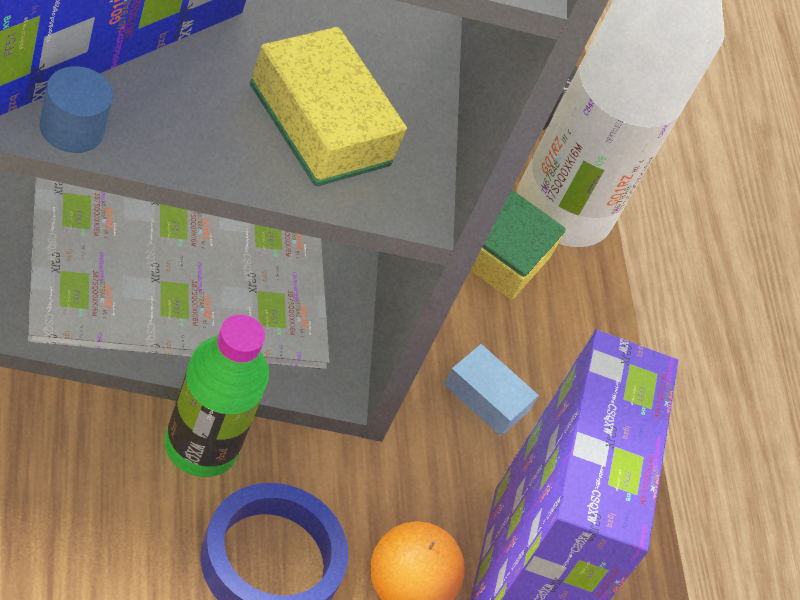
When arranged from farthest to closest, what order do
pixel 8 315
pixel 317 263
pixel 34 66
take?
pixel 317 263, pixel 8 315, pixel 34 66

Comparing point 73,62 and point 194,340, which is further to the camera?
point 194,340

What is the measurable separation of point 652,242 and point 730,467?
1.327ft

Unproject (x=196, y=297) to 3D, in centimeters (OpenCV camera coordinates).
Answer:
(-15.2, -0.2, 138.3)

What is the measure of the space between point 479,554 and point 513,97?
0.382 meters

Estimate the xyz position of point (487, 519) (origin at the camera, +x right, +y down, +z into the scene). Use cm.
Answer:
(6.5, 16.2, 137.1)

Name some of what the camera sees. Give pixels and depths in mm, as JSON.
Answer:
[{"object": "book", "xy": [168, 278], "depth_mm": 1386}, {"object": "cylinder", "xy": [75, 109], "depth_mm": 1137}]

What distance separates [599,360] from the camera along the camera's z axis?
3.973ft

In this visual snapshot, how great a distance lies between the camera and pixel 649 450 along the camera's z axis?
3.868 ft

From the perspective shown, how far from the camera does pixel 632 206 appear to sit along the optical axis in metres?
2.919

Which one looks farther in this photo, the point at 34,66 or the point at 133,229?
the point at 133,229

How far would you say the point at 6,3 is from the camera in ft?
3.538

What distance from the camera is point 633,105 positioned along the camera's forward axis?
1.418m

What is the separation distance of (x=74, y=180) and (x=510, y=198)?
17.97 inches

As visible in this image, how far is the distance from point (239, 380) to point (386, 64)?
0.796 feet

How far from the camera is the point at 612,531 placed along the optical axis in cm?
113.4

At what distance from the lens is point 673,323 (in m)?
2.799

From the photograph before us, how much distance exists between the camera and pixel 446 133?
49.75 inches
